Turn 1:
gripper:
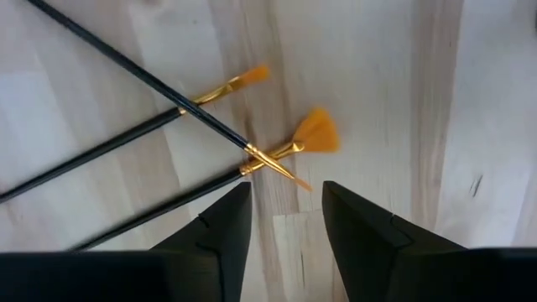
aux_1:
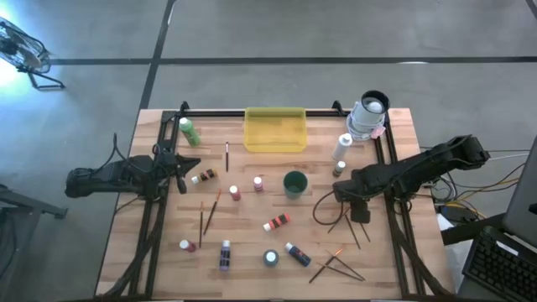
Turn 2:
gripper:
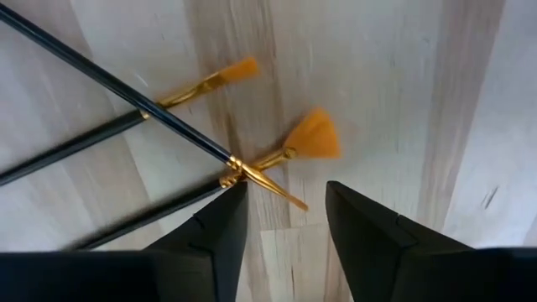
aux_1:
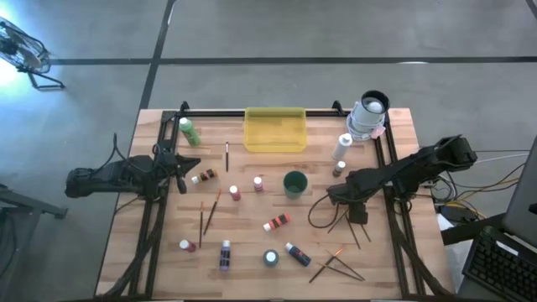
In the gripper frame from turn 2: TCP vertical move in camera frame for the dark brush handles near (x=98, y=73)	up
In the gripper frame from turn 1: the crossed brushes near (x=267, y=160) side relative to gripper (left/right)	left
